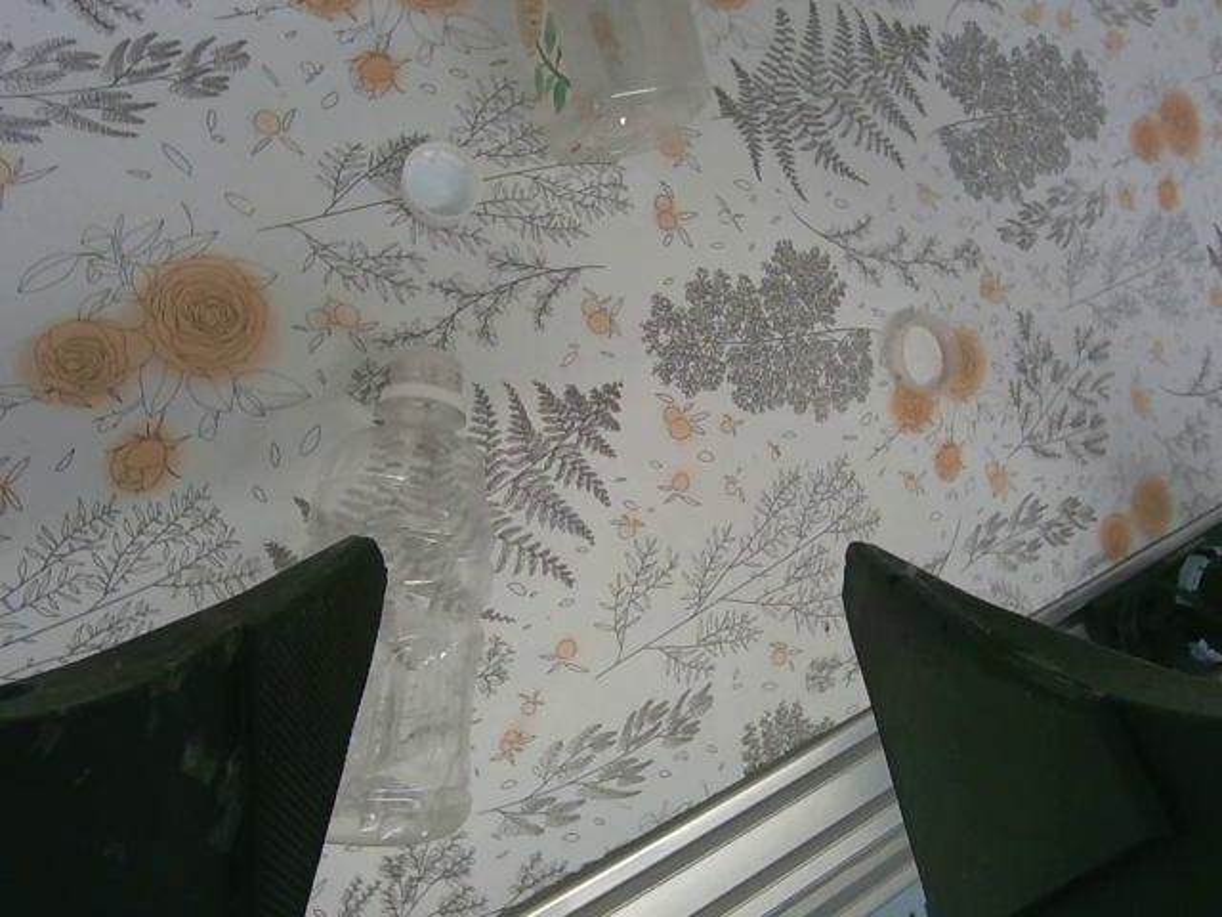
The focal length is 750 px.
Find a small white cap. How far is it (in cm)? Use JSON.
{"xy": [440, 186], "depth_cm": 29.9}
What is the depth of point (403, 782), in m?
0.282
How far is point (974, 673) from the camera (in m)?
0.092
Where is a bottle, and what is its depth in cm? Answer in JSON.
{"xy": [401, 486], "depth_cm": 28.7}
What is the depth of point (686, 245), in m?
0.348
